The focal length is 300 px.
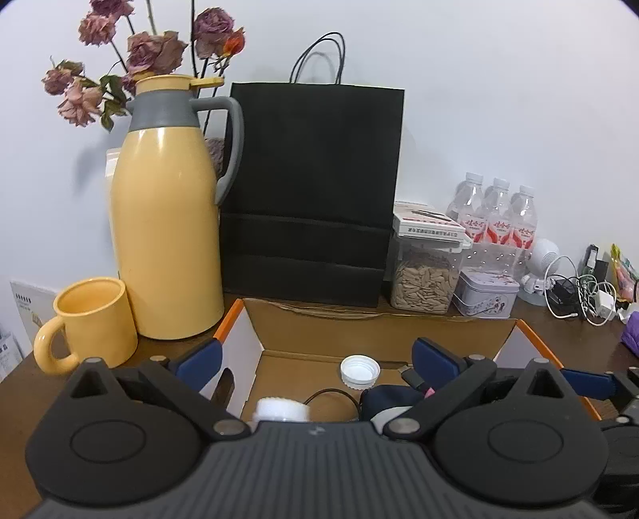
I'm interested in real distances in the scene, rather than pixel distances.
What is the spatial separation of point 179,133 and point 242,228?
0.18 meters

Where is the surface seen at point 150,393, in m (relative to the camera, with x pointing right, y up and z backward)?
(-0.053, -0.040, -0.077)

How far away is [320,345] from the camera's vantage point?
0.32m

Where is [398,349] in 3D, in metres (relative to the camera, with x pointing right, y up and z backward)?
(0.090, -0.093, -0.317)

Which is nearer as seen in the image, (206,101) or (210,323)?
(206,101)

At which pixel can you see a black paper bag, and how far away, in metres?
(316, 192), 0.413 metres

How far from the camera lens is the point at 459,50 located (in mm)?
400

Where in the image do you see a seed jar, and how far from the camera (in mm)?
(425, 280), 429 mm

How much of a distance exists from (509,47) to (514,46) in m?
0.02

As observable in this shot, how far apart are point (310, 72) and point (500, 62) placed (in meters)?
0.38

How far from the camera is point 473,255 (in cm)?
49.0

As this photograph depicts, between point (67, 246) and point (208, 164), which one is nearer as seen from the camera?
point (208, 164)

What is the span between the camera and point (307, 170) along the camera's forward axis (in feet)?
1.33

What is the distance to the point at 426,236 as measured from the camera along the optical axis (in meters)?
0.38

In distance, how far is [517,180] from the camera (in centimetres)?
48.3

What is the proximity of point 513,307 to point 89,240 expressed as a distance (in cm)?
95.3

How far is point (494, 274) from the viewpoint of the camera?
1.501 feet

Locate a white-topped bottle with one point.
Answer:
(280, 409)

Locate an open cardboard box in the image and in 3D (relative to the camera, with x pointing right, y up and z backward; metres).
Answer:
(360,323), at (0.044, -0.060, -0.307)

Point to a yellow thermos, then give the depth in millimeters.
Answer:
(168, 224), 290 millimeters

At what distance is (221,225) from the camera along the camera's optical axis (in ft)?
1.43

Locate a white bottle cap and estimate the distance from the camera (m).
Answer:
[360,370], 0.292 m

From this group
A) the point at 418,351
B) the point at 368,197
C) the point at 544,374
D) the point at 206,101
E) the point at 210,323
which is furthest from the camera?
the point at 368,197
